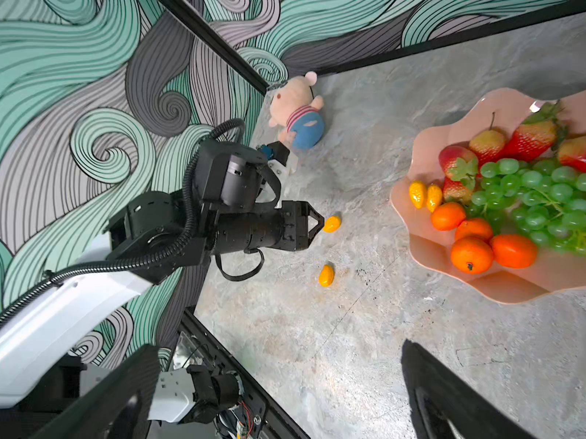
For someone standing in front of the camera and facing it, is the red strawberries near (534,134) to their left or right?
Left.

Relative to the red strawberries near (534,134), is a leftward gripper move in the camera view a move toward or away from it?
Away from.

